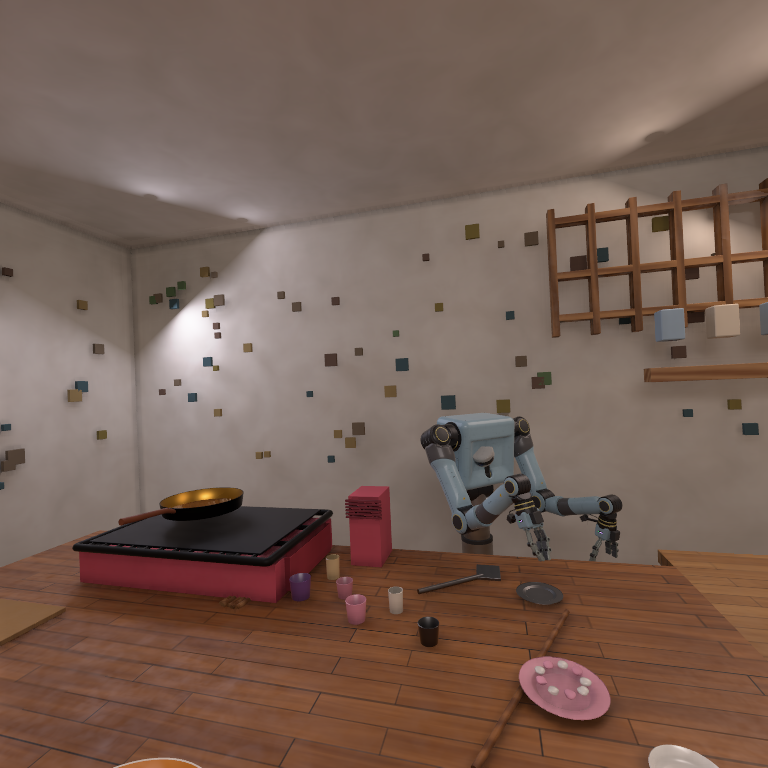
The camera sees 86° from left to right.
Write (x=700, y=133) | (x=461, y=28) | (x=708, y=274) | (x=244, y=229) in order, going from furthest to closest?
1. (x=244, y=229)
2. (x=708, y=274)
3. (x=700, y=133)
4. (x=461, y=28)

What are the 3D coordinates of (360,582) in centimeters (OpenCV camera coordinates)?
(-8.0, 67.8, 139.5)

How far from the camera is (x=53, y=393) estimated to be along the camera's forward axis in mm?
2601

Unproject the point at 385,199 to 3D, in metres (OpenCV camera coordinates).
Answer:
(0.009, -1.147, 2.542)

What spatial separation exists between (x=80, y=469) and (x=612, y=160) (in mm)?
3763

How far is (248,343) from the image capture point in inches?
112.46

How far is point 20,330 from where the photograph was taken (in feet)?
7.990

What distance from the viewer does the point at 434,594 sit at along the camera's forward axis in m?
1.294

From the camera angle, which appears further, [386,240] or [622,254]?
[386,240]

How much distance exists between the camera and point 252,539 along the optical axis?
1.423 metres

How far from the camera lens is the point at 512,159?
214.9 cm

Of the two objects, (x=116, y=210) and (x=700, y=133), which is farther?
(x=116, y=210)

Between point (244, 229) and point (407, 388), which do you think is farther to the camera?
point (244, 229)

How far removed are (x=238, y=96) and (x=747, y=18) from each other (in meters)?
1.796

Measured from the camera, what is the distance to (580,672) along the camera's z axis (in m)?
0.870

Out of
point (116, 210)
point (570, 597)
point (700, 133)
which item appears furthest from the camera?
point (116, 210)

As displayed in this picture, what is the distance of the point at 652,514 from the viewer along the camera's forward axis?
2.267m

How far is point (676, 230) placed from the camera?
6.843 feet

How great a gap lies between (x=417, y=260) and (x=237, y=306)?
1339mm

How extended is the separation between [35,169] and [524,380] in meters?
2.820

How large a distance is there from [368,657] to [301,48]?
187.5 cm

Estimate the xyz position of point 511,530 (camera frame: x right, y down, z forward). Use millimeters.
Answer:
(768, 883, 2463)

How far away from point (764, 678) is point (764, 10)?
1945 mm
